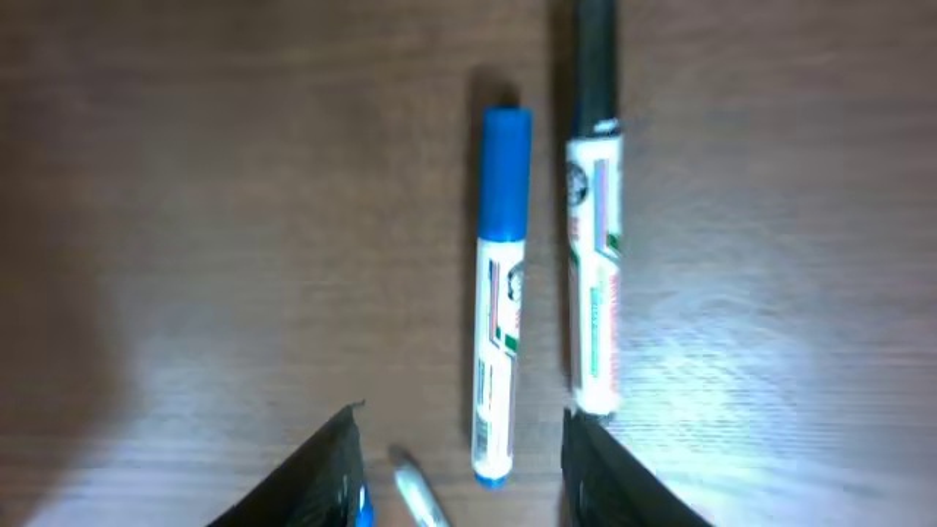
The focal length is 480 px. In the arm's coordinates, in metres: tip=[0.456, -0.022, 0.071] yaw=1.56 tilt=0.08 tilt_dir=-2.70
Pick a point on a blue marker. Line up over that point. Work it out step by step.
Blue marker: pixel (498, 294)
Spot straight below the gripper: (471, 298)
Offset right in the picture ≈ 0.009 m
Offset up in the picture ≈ 0.003 m
Picture right, in the arm's axes = (cos(yaw), sin(yaw)) = (cos(1.56), sin(1.56)) = (0.011, 1.000)
Picture up, in the arm's axes = (-sin(yaw), cos(yaw)) = (-1.000, 0.011)
Move = offset right × picture right + offset up × picture up = 0.009 × (0.011, 1.000) + 0.003 × (-1.000, 0.011) = (-0.003, 0.009) m
New position = tip + move = (0.456, -0.022) + (-0.003, 0.009) = (0.453, -0.013) m
Length of the move = √((-0.003)² + 0.009²) = 0.009 m
Lined up before the move (within 0.02 m)? 0.009 < 0.02, so yes
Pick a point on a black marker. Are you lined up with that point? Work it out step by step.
Black marker: pixel (593, 249)
Spot straight below the gripper: (471, 298)
Offset right in the picture ≈ 0.037 m
Offset up in the picture ≈ 0.018 m
Picture right, in the arm's axes = (cos(yaw), sin(yaw)) = (cos(1.56), sin(1.56)) = (0.011, 1.000)
Picture up, in the arm's axes = (-sin(yaw), cos(yaw)) = (-1.000, 0.011)
Move = offset right × picture right + offset up × picture up = 0.037 × (0.011, 1.000) + 0.018 × (-1.000, 0.011) = (-0.018, 0.037) m
New position = tip + move = (0.456, -0.022) + (-0.018, 0.037) = (0.438, 0.015) m
Length of the move = √((-0.018)² + 0.037²) = 0.041 m
Lined up (within 0.02 m)? 0.041 ≥ 0.02, so no
